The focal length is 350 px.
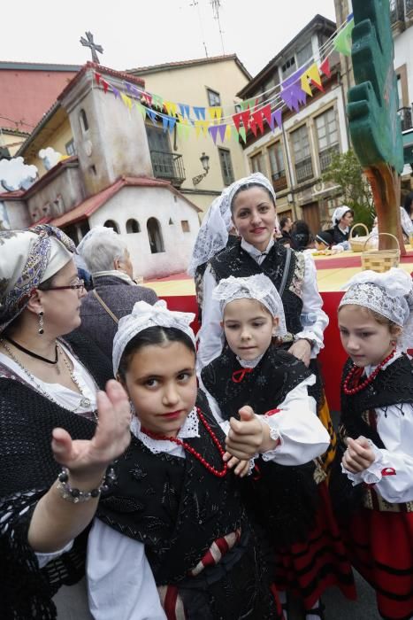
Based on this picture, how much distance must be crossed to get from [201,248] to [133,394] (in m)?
1.74

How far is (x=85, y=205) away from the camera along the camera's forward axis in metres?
10.7

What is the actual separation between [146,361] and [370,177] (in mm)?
3003

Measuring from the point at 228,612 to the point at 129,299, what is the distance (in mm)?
1631

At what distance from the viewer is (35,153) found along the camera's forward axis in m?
14.7

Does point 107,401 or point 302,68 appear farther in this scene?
point 302,68

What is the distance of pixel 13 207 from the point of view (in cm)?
1409

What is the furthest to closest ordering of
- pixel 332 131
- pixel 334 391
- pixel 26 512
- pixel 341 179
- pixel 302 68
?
pixel 332 131
pixel 341 179
pixel 302 68
pixel 334 391
pixel 26 512

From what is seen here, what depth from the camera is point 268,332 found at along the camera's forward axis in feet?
5.27

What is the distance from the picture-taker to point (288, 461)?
3.95 feet

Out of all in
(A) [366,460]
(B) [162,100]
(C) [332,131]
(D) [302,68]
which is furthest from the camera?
(C) [332,131]

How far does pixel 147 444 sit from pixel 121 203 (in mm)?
9972

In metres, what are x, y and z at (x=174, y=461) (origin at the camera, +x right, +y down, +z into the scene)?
(-0.11, 0.50, 1.15)

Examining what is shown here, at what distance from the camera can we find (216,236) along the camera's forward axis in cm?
262

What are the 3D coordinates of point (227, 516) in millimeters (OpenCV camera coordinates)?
(75, 728, 1222)

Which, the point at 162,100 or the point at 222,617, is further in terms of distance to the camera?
the point at 162,100

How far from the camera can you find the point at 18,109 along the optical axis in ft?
58.8

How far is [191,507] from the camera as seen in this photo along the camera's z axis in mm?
1131

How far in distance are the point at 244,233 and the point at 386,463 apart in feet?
4.42

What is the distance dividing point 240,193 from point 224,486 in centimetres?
152

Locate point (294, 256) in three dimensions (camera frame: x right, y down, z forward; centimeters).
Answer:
(53, -33, 211)

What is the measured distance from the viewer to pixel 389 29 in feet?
11.2
